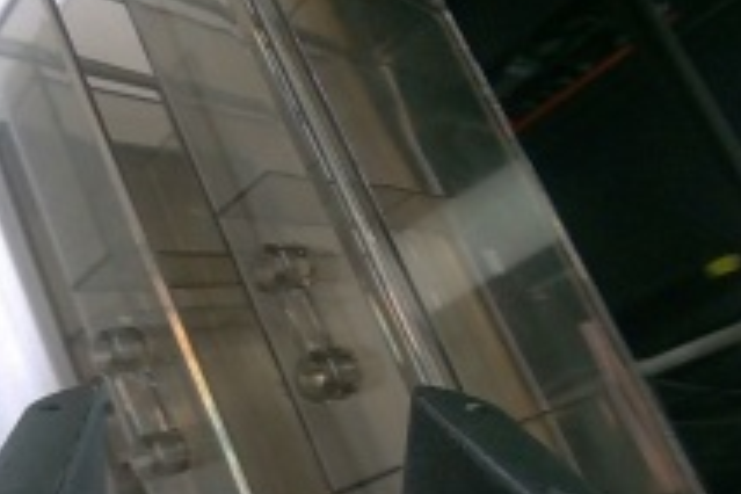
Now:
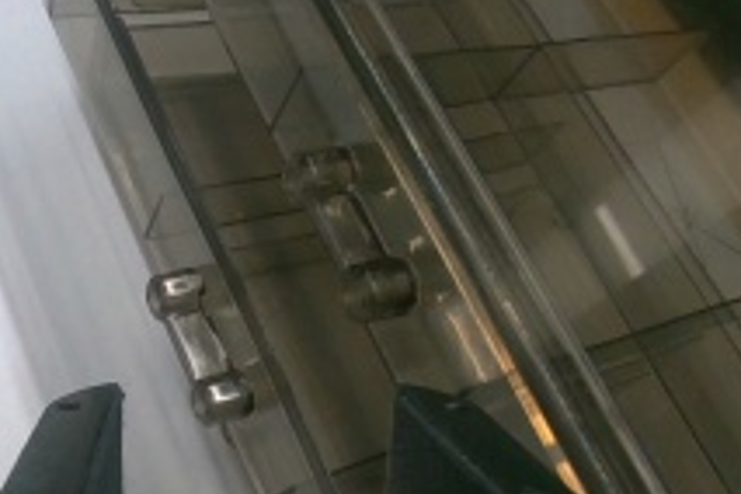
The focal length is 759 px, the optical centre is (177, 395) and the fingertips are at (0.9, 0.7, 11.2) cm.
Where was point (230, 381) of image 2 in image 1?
[170, 438]
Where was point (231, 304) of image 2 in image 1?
[181, 361]
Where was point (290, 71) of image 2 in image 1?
[251, 168]
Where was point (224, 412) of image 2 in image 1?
[164, 467]
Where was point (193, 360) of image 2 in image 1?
[134, 415]
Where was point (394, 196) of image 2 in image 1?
[348, 297]
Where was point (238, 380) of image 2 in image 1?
[177, 438]
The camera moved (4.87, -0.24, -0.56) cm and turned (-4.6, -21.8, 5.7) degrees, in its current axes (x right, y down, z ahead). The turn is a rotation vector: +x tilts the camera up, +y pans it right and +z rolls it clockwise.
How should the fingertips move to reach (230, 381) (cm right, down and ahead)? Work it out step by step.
In image 1: (170, 438)
Lens distortion: small
Corrected for the turn = (170, 438) rotated by (4.6, 21.8, -5.7) degrees = (474, 363)
Shift in x = 474 - 230 = 244 px
Pixels from centre = 474 - 177 = 297 px
Depth = (focal length * move right - pixels from centre * move ahead) / shift = (759 * 4.87 - 297 * (-0.56)) / 244 = (3696.33 - (-166.32)) / 244 = 3862.65 / 244 = 15.8 cm
Right of the camera = (x - centre x) * depth / focal length = (230 - 177) * 15.8 / 759 = 1.1 cm
Down from the camera = (y - centre y) * depth / focal length = (381 - 395) * 15.8 / 759 = -0.3 cm
From the fingertips = (right, down, depth) - fingertips = (1.1, -0.3, 15.8) - (0.9, 0.7, 11.2) = (0.2, -1.0, 4.6) cm
Is that point where the fingertips would close? no
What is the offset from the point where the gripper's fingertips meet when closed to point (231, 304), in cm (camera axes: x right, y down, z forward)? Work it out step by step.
In image 1: (181, 361)
Lens distortion: small
Corrected for the turn = (181, 361) rotated by (4.6, 21.8, -5.7) degrees = (479, 278)
Shift in x = 479 - 231 = 248 px
Pixels from centre = 479 - 177 = 302 px
Depth = (focal length * move right - pixels from centre * move ahead) / shift = (759 * 4.87 - 302 * (-0.56)) / 248 = (3696.33 - (-169.12)) / 248 = 3865.45 / 248 = 15.6 cm
Right of the camera = (x - centre x) * depth / focal length = (231 - 177) * 15.6 / 759 = 1.1 cm
Down from the camera = (y - centre y) * depth / focal length = (304 - 395) * 15.6 / 759 = -1.9 cm
From the fingertips = (right, down, depth) - fingertips = (1.1, -1.9, 15.6) - (0.9, 0.7, 11.2) = (0.2, -2.6, 4.4) cm
Is that point where the fingertips would close? no
